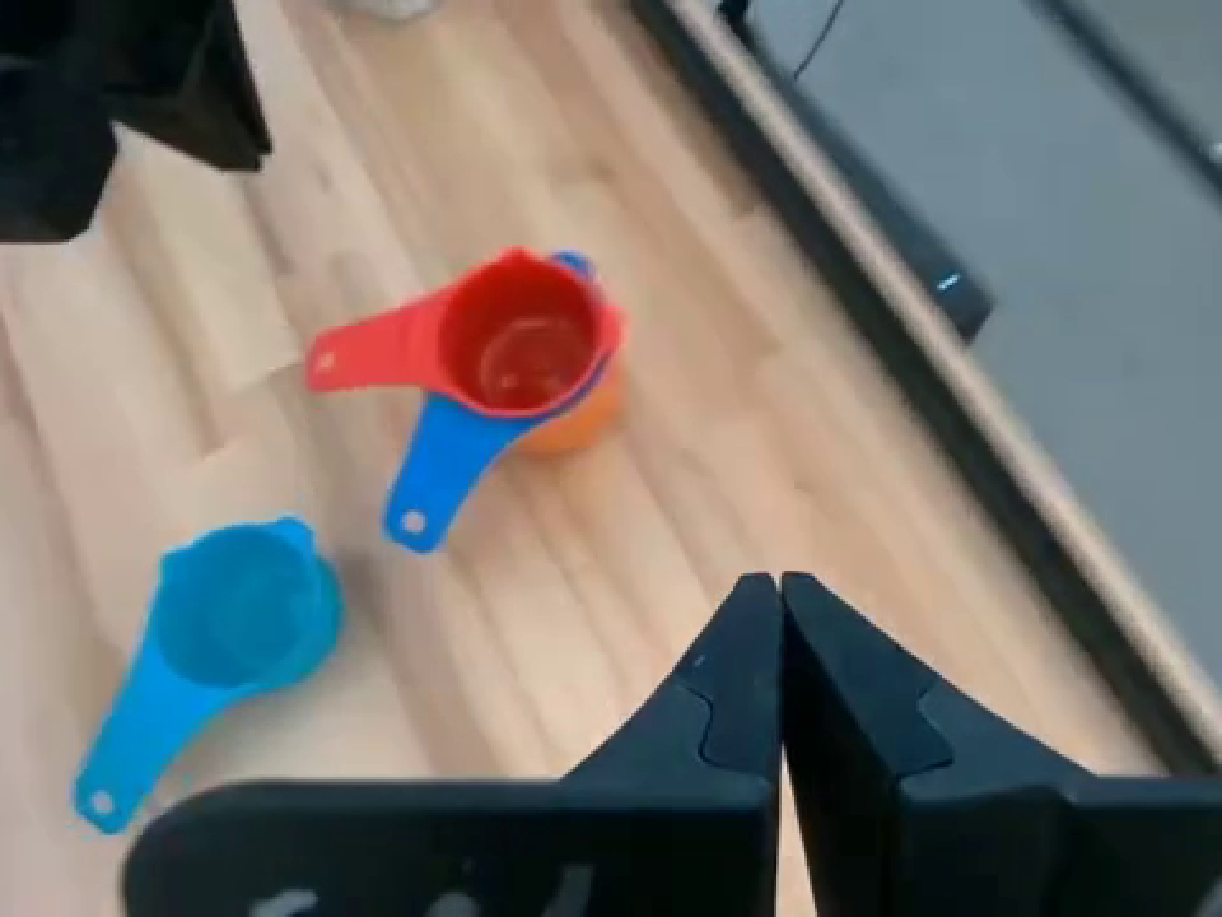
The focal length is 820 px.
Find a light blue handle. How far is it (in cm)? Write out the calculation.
Pixel: (166, 704)
Edge pixels: (102, 831), (187, 680)
Size in pixels = sqrt((187 - 102)^2 + (831 - 680)^2) = 173 px
True size ≈ 7.0 cm
Distance = focal length * true size / size in pixels = 820 * 7.0 / 173 = 33.2 cm
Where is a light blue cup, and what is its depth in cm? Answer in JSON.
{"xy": [245, 612], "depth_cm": 37.7}
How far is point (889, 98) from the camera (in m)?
1.53
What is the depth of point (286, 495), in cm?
40.2
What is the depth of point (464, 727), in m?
0.37
